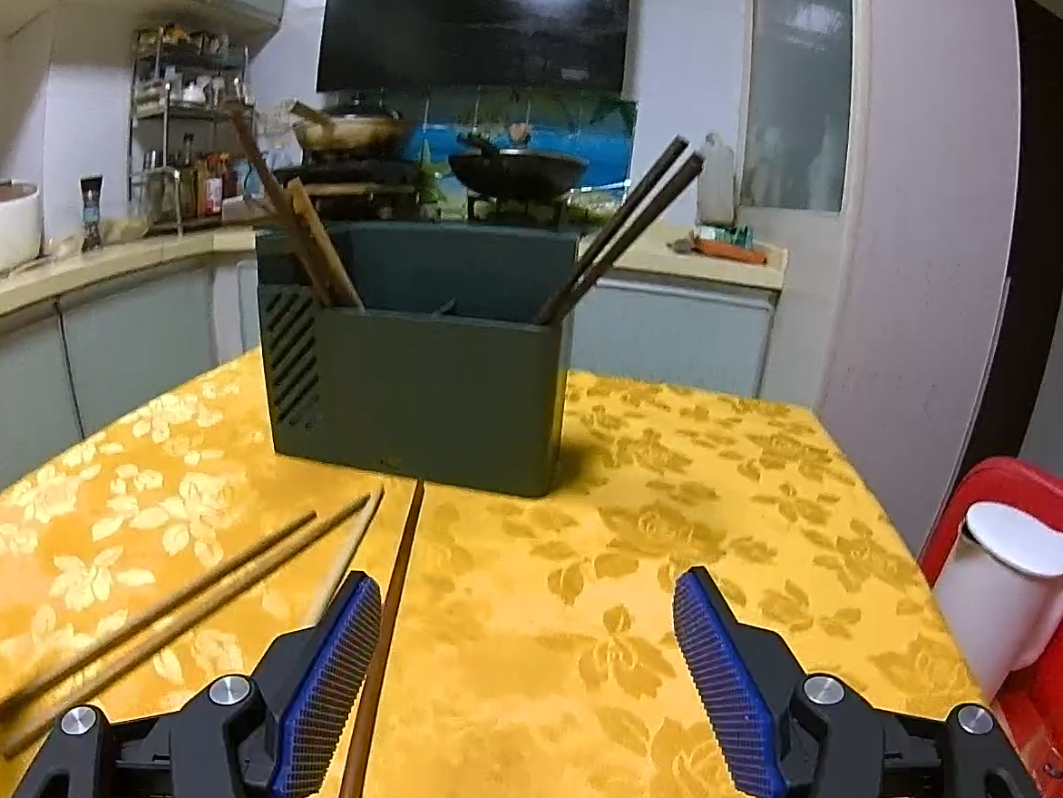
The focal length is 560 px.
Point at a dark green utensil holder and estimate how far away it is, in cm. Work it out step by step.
Pixel: (408, 389)
Edges: (397, 474), (418, 223)
Size in pixels = √((418 − 397)² + (474 − 223)²) = 252 px
Physical size ≈ 16.8 cm
Distance = focal length × physical size ÷ size in pixels = 560 × 16.8 ÷ 252 = 37.3 cm
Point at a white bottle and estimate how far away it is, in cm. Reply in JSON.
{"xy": [716, 180], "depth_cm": 126.5}
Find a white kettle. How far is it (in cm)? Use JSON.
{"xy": [998, 553], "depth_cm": 35.5}
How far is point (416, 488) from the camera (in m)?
0.358
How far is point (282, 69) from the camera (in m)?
1.344
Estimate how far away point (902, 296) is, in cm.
66.1
